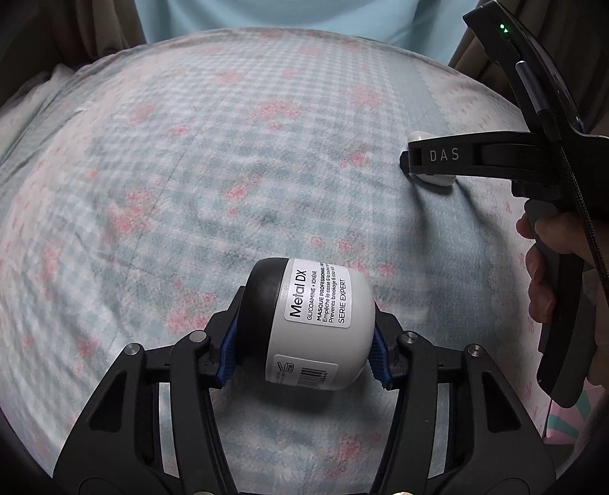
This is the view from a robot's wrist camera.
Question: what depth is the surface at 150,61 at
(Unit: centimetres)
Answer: 29.3 centimetres

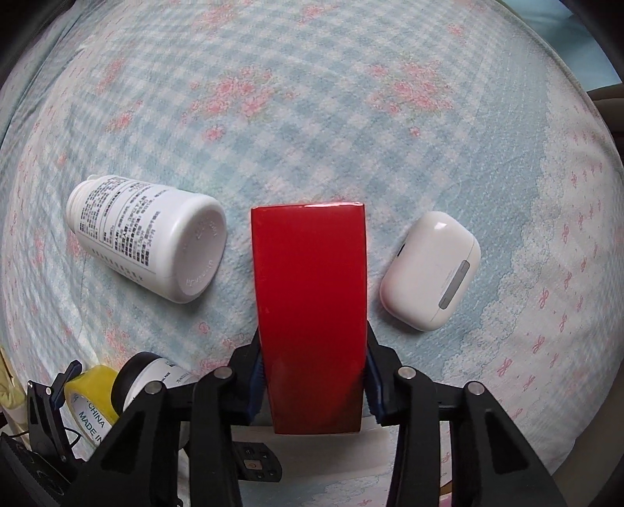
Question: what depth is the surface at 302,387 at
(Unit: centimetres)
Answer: 9.0 centimetres

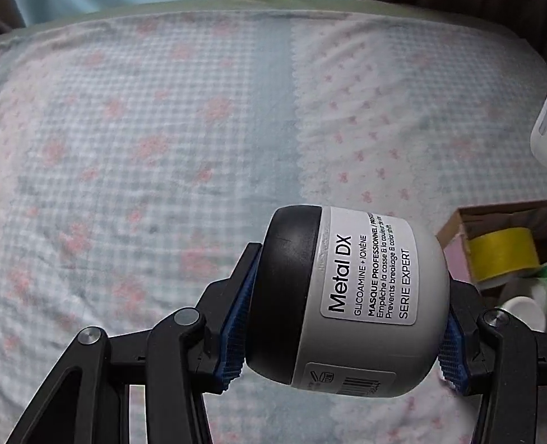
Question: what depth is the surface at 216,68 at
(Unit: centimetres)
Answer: 50.9 centimetres

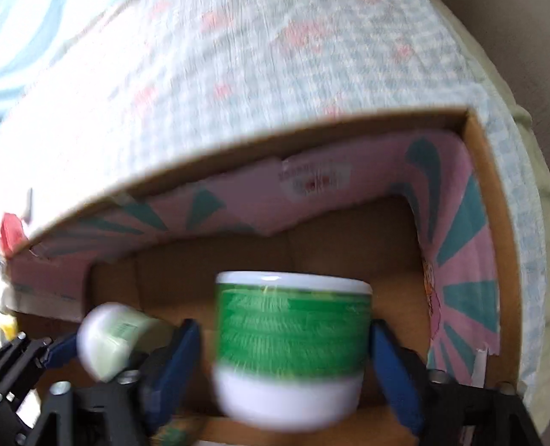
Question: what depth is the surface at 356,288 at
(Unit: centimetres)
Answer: 8.3 centimetres

